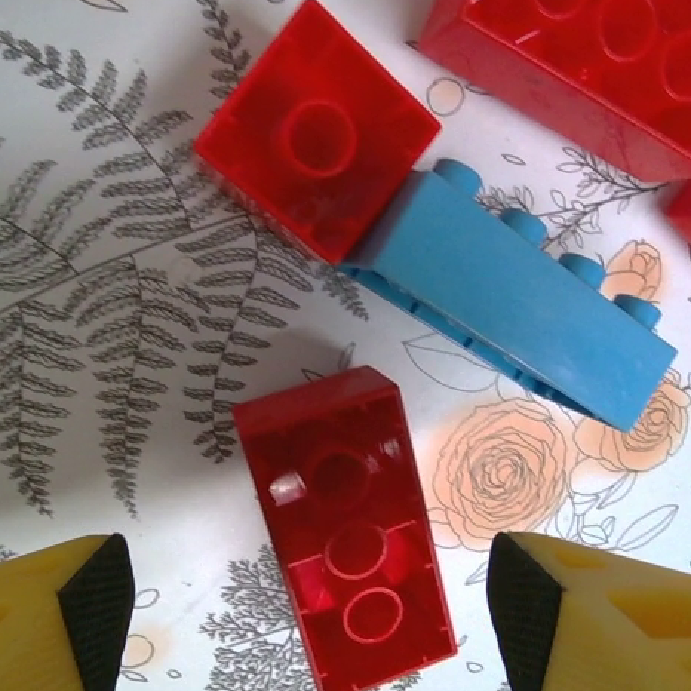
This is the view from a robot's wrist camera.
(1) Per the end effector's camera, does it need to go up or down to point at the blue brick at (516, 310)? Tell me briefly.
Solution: Needs to go up.
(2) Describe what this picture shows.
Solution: Several red toy bricks and one blue toy brick lie on a white surface printed with ferns and peach flowers, with yellow and black gripper fingers at the lower corners.
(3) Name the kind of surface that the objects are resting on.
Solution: A white surface with a botanical print
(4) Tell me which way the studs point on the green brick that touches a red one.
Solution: The brick touching a red one is blue, not green, and its studs point toward the upper right.
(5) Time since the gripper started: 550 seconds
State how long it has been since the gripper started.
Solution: 550 seconds
